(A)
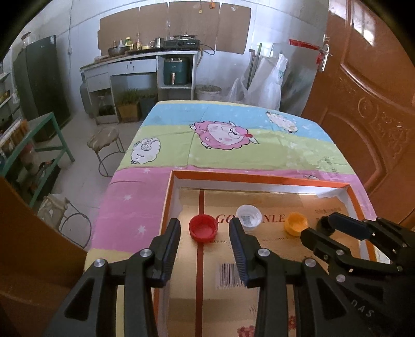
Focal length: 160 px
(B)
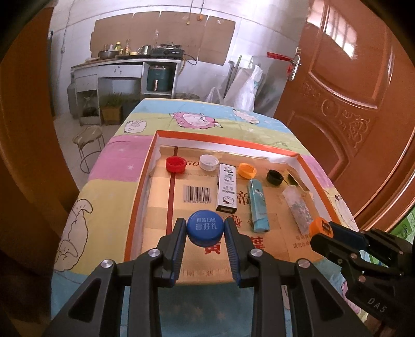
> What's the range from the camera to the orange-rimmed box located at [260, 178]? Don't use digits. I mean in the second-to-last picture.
One hundred ninety-three millimetres.
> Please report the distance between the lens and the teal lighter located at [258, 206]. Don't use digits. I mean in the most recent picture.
One hundred ninety-nine millimetres.
